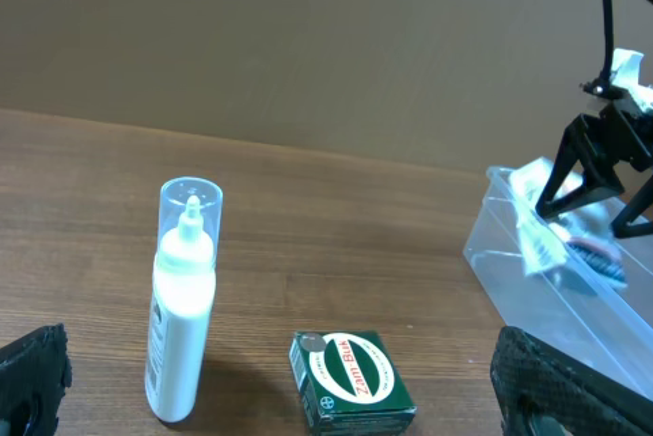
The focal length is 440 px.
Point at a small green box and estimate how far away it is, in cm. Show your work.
Location: (356, 401)
Edge pixels: (296, 383), (402, 383)
Span in the image = 402 - 296 = 106 px
Physical span ≈ 6.7 cm
Depth = focal length × physical span / span in the image = 440 × 6.7 / 106 = 27.8 cm
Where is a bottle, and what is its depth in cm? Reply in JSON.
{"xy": [190, 207], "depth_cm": 19.4}
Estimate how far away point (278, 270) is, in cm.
39.3
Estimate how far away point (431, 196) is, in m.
0.586
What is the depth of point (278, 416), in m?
0.272
